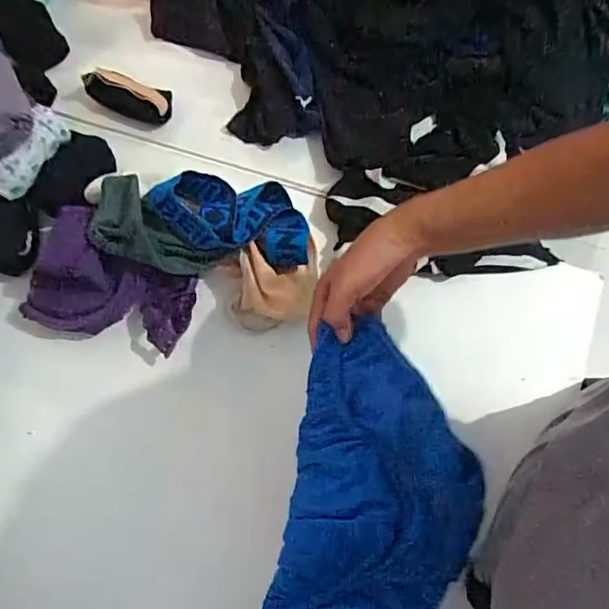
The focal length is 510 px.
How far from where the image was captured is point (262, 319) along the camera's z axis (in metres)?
0.558

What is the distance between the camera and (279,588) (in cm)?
37.6

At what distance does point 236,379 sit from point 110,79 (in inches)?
15.73

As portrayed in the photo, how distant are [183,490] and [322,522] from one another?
0.201 m

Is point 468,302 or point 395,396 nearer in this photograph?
point 395,396

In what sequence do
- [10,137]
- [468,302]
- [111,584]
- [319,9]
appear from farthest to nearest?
[319,9] → [468,302] → [10,137] → [111,584]

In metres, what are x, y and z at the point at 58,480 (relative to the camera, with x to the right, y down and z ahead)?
(-0.246, 0.180, 0.500)

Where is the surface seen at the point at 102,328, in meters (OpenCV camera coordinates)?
(-0.214, 0.031, 0.554)

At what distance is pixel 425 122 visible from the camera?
66.5cm

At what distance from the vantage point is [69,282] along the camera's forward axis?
0.555 m

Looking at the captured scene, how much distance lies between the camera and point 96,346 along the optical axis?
562 mm

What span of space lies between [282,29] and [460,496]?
1.924 ft

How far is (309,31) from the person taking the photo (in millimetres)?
691

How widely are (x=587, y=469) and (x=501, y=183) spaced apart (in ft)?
0.718

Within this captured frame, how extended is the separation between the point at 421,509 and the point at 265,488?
19.6 cm

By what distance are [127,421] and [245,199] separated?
263 mm

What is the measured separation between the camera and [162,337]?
1.767ft

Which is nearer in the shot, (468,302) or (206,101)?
(468,302)

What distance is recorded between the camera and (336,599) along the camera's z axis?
375mm

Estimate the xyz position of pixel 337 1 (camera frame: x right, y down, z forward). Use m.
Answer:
(0.041, -0.354, 0.677)

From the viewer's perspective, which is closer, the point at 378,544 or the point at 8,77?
the point at 378,544

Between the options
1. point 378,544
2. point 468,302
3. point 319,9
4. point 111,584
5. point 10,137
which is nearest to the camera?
point 378,544

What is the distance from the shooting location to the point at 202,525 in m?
0.511
